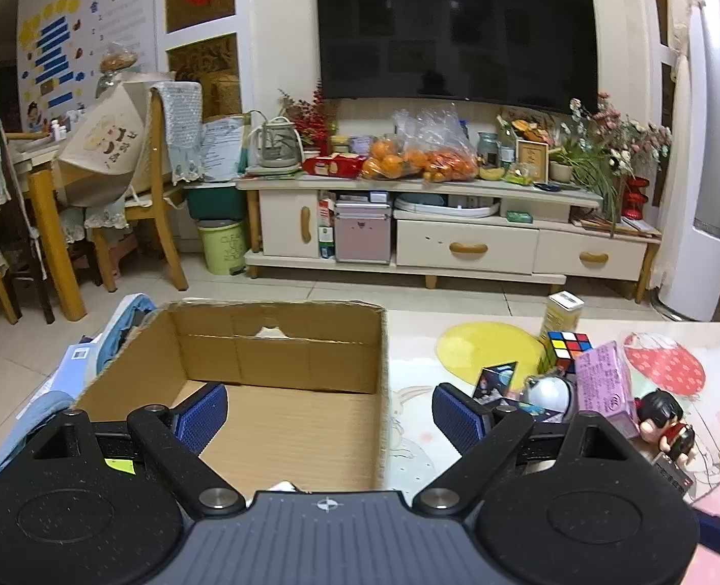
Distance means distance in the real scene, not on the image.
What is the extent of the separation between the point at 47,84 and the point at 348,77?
2271mm

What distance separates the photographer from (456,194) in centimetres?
125.8

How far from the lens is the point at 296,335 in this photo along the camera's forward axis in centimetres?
35.1

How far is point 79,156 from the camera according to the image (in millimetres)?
1084

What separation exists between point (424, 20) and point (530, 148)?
0.637 metres

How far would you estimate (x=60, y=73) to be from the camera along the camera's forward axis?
65.49 inches

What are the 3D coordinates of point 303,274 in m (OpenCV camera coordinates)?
(-0.234, -0.074, 1.577)

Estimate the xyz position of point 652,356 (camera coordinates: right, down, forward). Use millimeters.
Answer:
(409, 81, 410)

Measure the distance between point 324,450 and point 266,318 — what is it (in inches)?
5.15

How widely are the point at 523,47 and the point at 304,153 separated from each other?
98.0 cm

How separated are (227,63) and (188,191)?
25.12 inches

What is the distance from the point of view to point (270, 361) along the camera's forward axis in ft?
1.191

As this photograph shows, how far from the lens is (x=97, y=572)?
1.36 inches

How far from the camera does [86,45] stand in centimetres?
155.2

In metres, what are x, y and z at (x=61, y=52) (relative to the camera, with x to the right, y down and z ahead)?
(-1.960, -1.696, 1.595)

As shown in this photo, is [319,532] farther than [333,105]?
No

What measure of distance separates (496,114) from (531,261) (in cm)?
61.7

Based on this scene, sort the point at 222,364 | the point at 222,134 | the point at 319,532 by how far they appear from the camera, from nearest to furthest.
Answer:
the point at 319,532 < the point at 222,364 < the point at 222,134

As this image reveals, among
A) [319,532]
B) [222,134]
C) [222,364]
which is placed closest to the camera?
[319,532]

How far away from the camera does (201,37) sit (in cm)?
142.8

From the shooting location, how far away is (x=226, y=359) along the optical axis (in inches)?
14.43

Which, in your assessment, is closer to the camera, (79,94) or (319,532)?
(319,532)

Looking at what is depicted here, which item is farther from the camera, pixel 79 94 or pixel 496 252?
pixel 79 94
